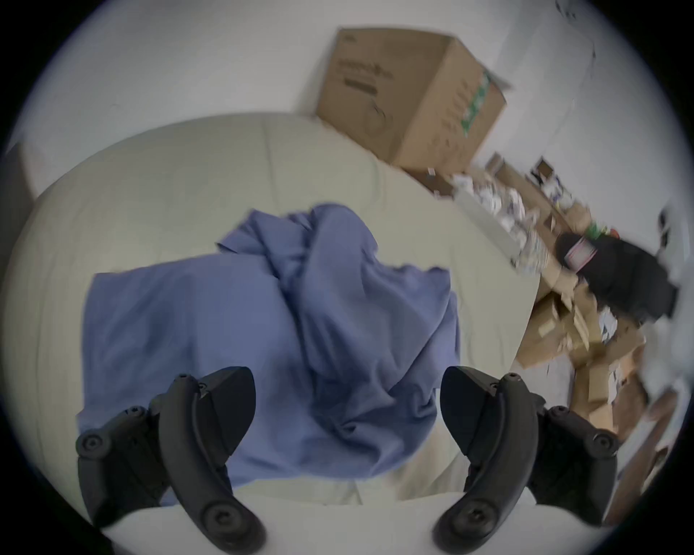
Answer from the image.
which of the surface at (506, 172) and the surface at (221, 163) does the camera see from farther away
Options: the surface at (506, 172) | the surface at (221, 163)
the surface at (506, 172)
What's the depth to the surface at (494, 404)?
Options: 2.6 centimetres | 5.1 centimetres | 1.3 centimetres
5.1 centimetres
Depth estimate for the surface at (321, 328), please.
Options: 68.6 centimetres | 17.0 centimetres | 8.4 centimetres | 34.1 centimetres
17.0 centimetres
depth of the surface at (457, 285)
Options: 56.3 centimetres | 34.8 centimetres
34.8 centimetres
